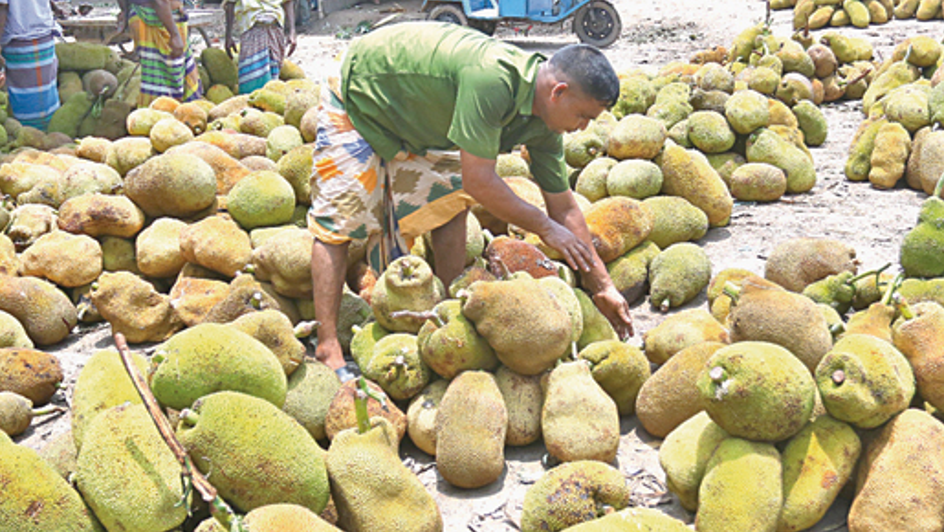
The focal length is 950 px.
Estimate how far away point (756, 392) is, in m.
2.686
